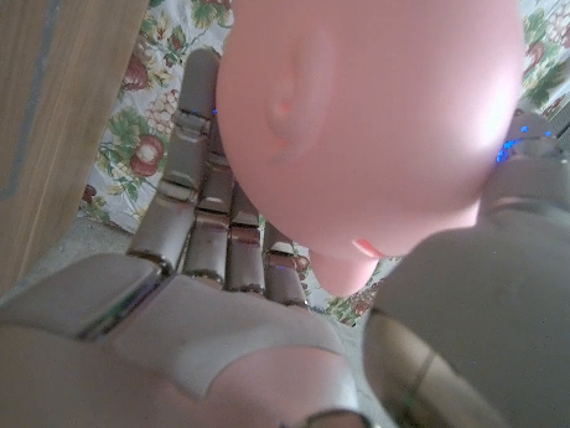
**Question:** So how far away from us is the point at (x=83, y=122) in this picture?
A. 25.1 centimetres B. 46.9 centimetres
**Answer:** B. 46.9 centimetres

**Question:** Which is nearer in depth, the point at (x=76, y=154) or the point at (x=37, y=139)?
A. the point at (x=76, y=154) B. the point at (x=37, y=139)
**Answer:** B. the point at (x=37, y=139)

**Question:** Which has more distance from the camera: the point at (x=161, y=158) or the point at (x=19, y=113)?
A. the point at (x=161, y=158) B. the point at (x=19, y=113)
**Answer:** A. the point at (x=161, y=158)

